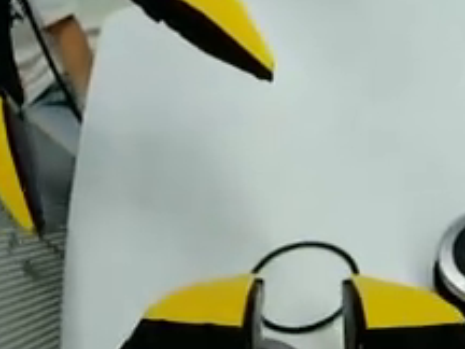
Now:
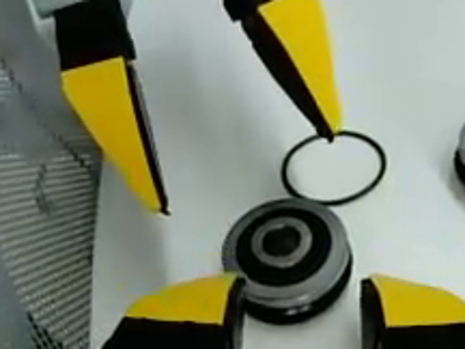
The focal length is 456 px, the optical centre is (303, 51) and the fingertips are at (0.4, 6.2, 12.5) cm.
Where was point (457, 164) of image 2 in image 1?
[439, 281]
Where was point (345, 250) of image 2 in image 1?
out of view
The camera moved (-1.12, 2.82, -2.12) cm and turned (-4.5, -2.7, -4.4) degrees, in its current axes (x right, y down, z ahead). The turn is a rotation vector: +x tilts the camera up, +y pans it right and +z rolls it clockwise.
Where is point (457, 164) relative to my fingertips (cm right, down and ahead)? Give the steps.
Same point in image 1: (439, 281)
Lens distortion: too large to triangulate
Estimated depth ~ 16.2 cm
Right of the camera ~ 5.8 cm
Down from the camera ~ 4.3 cm
From the fingertips = (right, down, depth) - fingertips = (5.8, 4.3, 16.2) - (0.4, 6.2, 12.5) = (5.4, -1.9, 3.7) cm
Is that point where the fingertips would close? no
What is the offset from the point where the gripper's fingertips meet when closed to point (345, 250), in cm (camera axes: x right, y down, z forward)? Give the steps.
Same point in image 1: out of view, so can't triangulate
Estimated depth ~ 13.3 cm
Right of the camera ~ 1.3 cm
Down from the camera ~ 6.2 cm
From the fingertips = (right, down, depth) - fingertips = (1.3, 6.2, 13.3) - (0.4, 6.2, 12.5) = (0.9, 0.0, 0.8) cm
Is that point where the fingertips would close? maybe
